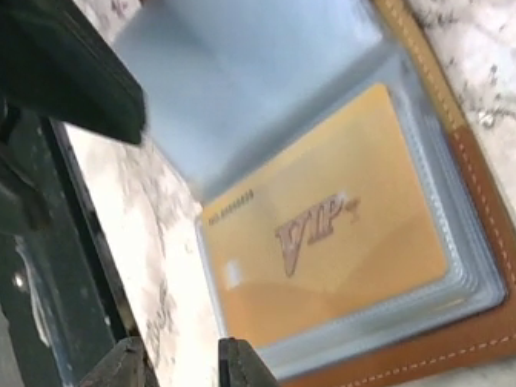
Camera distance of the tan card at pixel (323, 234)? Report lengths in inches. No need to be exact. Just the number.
7
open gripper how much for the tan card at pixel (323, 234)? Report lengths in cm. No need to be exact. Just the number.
5
